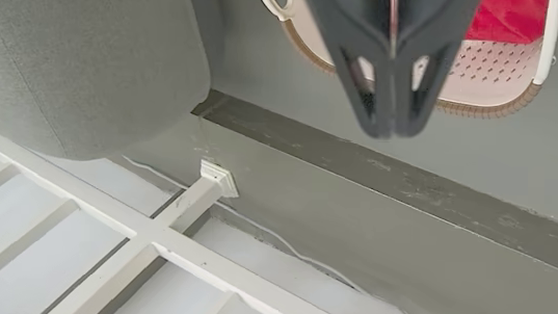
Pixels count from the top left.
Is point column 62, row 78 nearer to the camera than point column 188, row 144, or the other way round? point column 62, row 78
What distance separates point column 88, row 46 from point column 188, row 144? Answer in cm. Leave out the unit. 44.8
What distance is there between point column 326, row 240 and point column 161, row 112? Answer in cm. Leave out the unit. 38.7
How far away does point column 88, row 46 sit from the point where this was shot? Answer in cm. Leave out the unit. 61.4
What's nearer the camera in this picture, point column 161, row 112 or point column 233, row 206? point column 161, row 112
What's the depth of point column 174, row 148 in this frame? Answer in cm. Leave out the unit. 110.8
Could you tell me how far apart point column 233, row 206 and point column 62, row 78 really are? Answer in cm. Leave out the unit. 54.6
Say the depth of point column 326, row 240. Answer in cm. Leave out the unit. 95.6
